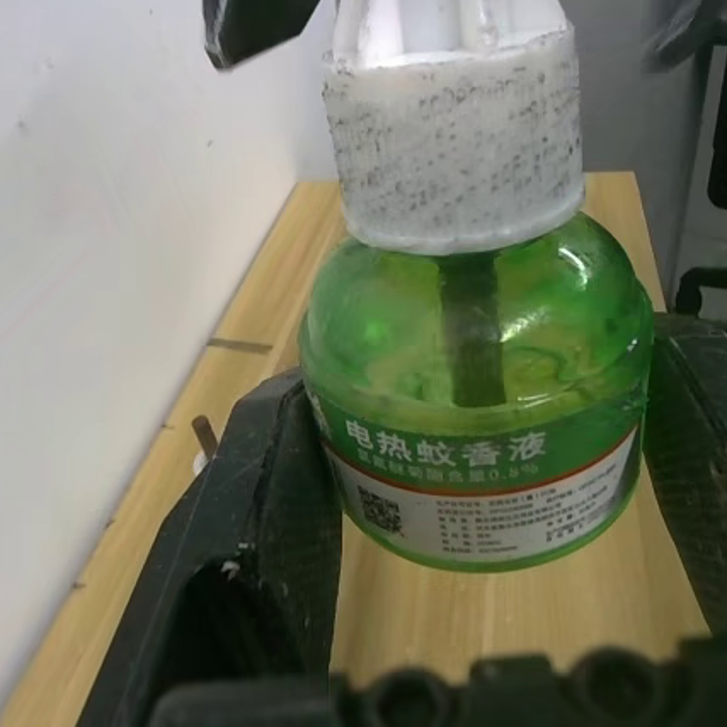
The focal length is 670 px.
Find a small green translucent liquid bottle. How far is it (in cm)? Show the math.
Position in the image: (496, 445)
Opposite edges: (317, 418), (645, 379)
Apparent span = √((645 - 317)² + (418 - 379)²) = 330 px
Physical span ≈ 3.7 cm
Depth = focal length × physical span / apparent span = 670 × 3.7 / 330 = 7.5 cm
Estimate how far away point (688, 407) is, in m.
0.072
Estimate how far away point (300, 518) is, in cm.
7.2
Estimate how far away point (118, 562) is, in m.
0.280
